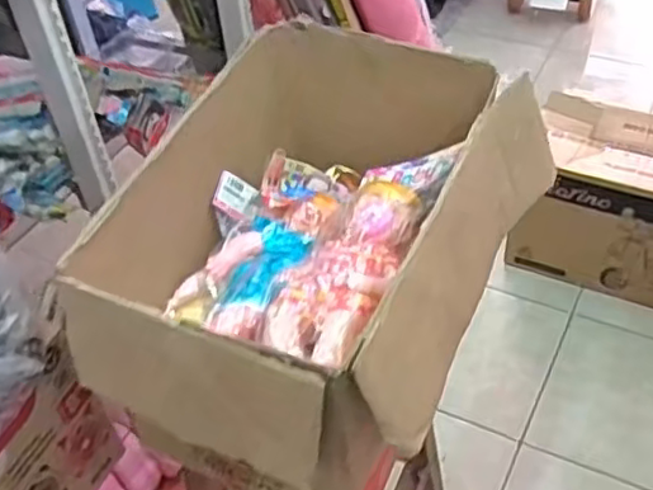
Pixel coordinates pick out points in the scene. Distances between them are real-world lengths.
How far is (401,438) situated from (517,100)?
400 mm

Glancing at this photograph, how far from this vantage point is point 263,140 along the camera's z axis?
1.049m

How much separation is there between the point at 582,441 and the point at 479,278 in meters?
0.947

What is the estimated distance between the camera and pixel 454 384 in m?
1.692

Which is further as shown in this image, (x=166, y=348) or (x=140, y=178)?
(x=140, y=178)

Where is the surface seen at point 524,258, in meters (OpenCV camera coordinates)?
(0.477, 0.032, 1.847)

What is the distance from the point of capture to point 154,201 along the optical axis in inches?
31.81

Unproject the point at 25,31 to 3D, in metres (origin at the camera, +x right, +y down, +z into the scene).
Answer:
(-0.440, -0.313, 1.154)

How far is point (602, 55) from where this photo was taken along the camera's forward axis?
108.00 inches

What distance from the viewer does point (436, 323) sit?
0.712 m

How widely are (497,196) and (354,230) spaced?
156 millimetres

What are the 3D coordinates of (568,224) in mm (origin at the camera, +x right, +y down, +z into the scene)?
(556, -48, 1758)

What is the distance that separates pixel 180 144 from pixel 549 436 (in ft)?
3.619

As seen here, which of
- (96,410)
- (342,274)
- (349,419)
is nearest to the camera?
(349,419)

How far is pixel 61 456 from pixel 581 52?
233.7cm

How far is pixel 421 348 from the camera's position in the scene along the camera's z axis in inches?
27.18

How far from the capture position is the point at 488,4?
2775mm

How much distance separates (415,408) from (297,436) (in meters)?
0.111

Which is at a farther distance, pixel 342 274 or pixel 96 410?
pixel 96 410

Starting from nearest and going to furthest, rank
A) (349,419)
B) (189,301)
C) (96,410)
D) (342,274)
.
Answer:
(349,419), (342,274), (189,301), (96,410)

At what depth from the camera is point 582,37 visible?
2.699 meters

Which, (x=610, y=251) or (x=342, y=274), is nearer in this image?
(x=342, y=274)

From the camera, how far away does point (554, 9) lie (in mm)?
2632
